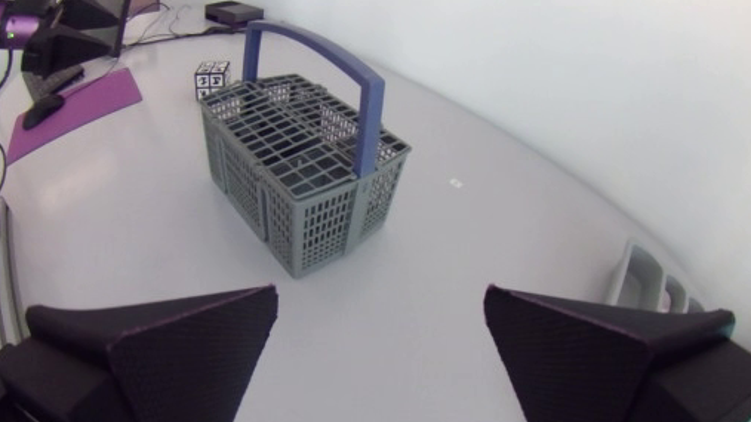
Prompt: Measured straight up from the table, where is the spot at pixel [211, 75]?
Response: 5.6 centimetres

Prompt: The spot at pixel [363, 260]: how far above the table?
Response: 0.0 centimetres

